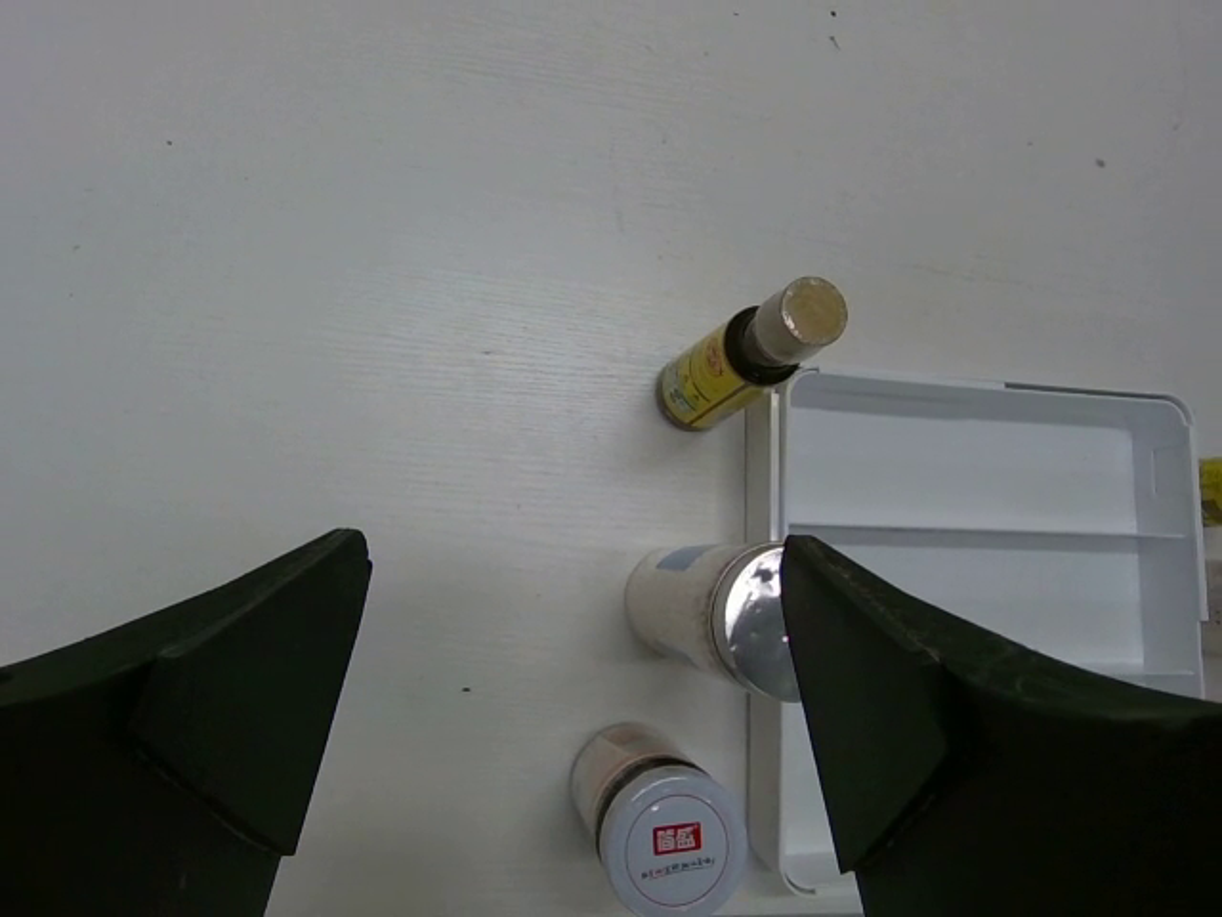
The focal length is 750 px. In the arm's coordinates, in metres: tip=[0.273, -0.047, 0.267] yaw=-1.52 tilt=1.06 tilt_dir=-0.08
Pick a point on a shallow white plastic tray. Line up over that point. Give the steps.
Shallow white plastic tray: at (1037, 511)
Spot straight below the gripper: (481, 572)
Error right in the picture ≈ 0.336 m
Error up in the picture ≈ 0.039 m
Picture right, in the arm's axes = (cos(yaw), sin(yaw)) = (cos(-1.52), sin(-1.52)) = (0.051, -0.999)
Picture up, in the arm's axes = (-sin(yaw), cos(yaw)) = (0.999, 0.051)
Move = error right × picture right + error up × picture up = 0.336 × (0.051, -0.999) + 0.039 × (0.999, 0.051) = (0.056, -0.334) m
Target = tip + move = (0.273, -0.047) + (0.056, -0.334) = (0.329, -0.381) m
Distance to move = √(0.056² + (-0.334)²) = 0.339 m
Lined up already (within 0.02 m)? 0.339 ≥ 0.02, so no
